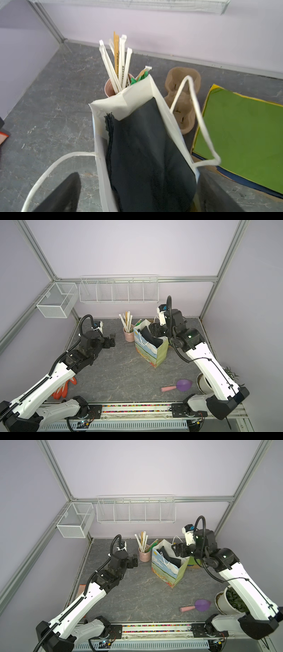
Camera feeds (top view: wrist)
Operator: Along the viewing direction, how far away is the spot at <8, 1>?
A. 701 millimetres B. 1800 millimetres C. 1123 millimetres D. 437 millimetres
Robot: D
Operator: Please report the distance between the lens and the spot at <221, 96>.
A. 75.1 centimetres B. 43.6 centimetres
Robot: B
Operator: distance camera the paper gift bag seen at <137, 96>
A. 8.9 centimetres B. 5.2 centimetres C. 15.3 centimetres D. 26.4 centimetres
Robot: D
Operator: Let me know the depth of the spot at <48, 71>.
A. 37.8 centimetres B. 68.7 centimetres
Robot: B
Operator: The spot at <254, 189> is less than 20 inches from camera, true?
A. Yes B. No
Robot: A
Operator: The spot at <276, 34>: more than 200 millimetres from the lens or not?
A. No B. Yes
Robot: B
